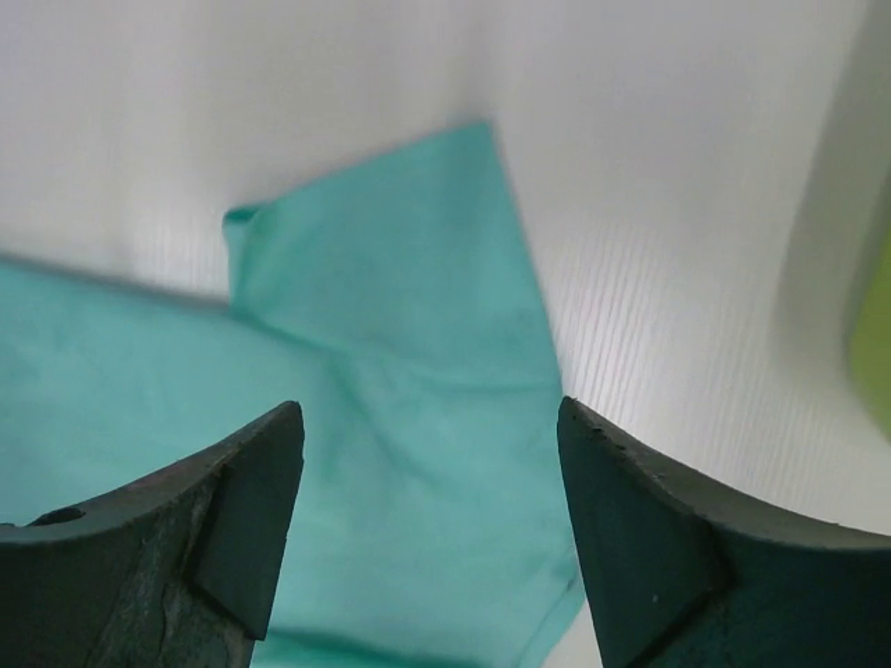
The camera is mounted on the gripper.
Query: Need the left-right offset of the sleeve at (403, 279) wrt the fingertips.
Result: Left 1.8 cm
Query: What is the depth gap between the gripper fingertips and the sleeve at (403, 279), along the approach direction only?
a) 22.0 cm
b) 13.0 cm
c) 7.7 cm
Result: b)
